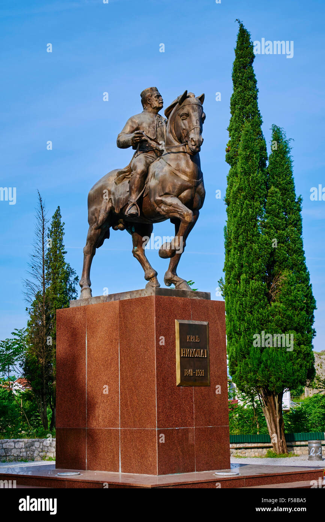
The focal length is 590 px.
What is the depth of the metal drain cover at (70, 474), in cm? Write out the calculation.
Endpoints: (56, 474), (81, 474)
True size ≈ 31.2 cm
Size in the image = 81 − 56 = 25 px
Depth = focal length × true size / size in the image = 590 × 31.2 / 25 = 736.3 cm
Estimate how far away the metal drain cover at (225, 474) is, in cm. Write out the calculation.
Endpoints: (214, 473), (239, 473)
True size ≈ 29.4 cm
Size in the image = 239 − 214 = 25 px
Depth = focal length × true size / size in the image = 590 × 29.4 / 25 = 693.8 cm
